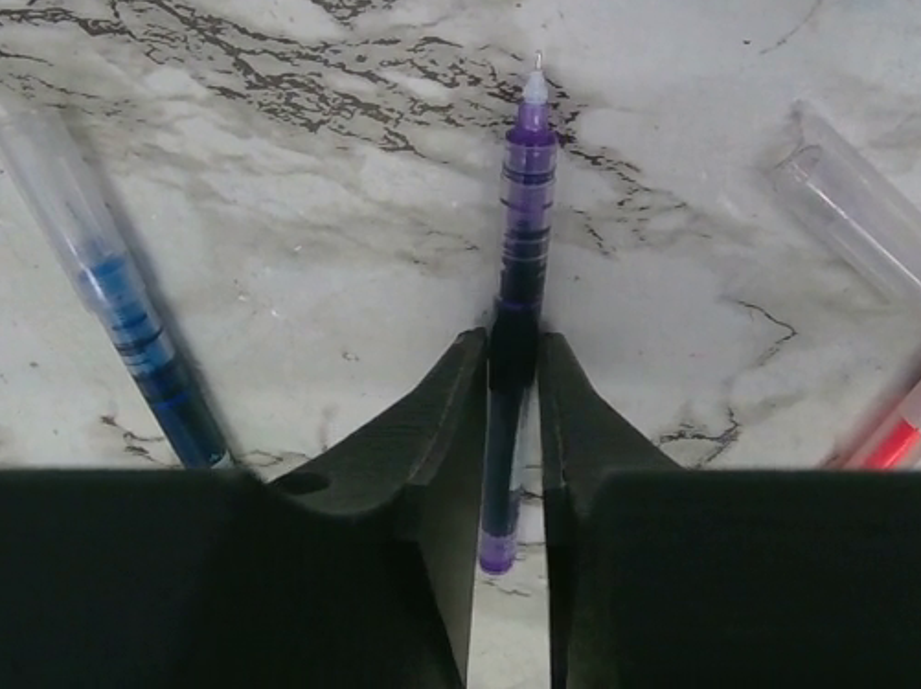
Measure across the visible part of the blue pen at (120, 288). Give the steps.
True size ≈ 1.2 cm
Edge pixels: (88, 307), (141, 277)
Size in the image = √((141 - 88)² + (307 - 277)²) = 61 px
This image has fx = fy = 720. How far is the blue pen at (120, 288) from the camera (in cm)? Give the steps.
Depth = focal length × true size / size in the image = 720 × 1.2 / 61 = 14.2 cm
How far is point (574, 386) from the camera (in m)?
0.11
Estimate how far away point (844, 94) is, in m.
0.12
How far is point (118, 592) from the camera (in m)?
0.03
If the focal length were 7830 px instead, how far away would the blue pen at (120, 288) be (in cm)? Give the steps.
Depth = focal length × true size / size in the image = 7830 × 1.2 / 61 = 154.0 cm
